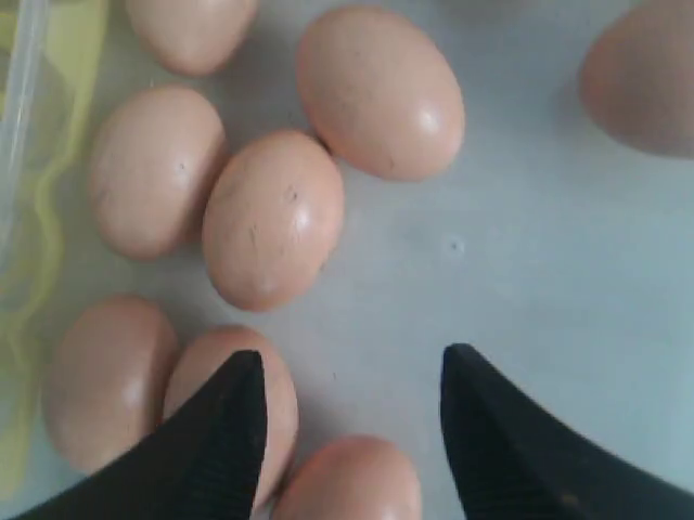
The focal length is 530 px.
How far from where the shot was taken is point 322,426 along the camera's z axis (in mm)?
202

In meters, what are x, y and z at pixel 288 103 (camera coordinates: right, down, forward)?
(-0.021, -0.051, 0.201)

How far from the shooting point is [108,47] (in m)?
0.179

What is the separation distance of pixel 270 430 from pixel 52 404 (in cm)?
7.3

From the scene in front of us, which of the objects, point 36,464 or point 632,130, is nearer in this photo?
point 632,130

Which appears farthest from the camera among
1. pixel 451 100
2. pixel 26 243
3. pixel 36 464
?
pixel 36 464

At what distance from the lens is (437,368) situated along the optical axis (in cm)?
19.5

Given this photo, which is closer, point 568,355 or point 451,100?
point 451,100

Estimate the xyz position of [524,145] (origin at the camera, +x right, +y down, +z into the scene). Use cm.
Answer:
(6.3, -3.3, 18.8)

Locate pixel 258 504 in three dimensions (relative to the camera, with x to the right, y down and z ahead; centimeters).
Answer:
(-2.6, 8.0, 16.3)

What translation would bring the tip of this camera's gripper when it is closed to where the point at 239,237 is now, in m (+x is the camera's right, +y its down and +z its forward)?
(-0.033, -0.034, 0.036)

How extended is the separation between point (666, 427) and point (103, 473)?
18.4cm

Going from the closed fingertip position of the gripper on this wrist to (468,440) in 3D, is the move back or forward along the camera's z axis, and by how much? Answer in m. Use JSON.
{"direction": "back", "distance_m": 0.020}

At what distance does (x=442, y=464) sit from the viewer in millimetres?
195

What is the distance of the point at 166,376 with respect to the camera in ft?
0.584

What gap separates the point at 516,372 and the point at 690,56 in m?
0.112

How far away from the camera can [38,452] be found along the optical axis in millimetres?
208

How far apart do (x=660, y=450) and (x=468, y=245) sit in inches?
3.74

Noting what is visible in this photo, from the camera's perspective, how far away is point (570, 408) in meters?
0.189

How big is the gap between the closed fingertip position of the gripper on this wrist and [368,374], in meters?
0.081

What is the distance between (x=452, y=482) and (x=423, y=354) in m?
0.047

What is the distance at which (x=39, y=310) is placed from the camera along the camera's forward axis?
18.3cm

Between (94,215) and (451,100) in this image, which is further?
(94,215)

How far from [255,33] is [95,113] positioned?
65 millimetres

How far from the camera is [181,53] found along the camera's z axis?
16.7 centimetres

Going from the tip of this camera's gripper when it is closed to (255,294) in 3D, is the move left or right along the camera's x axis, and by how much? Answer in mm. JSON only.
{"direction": "left", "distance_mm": 29}

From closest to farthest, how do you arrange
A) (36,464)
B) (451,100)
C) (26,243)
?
(451,100) < (26,243) < (36,464)
